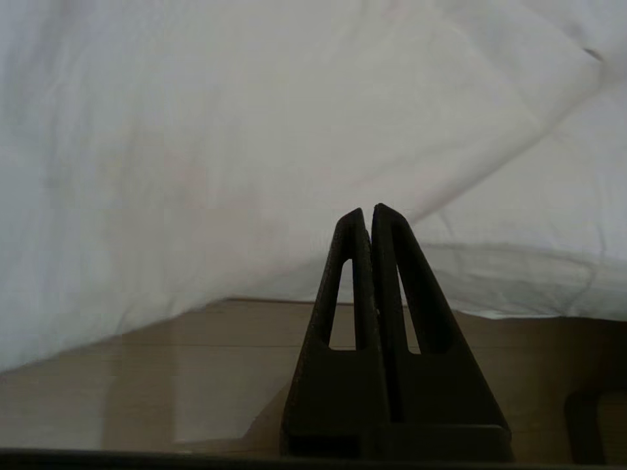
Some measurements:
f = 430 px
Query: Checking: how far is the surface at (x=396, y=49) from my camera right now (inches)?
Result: 13.4 inches
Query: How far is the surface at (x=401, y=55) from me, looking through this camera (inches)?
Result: 13.4 inches
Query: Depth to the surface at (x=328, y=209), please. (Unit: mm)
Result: 339 millimeters
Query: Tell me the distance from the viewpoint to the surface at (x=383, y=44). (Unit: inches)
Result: 13.3 inches
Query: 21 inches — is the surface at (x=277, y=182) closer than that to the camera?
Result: yes
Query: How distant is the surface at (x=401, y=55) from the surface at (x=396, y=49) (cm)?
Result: 0.6 centimeters
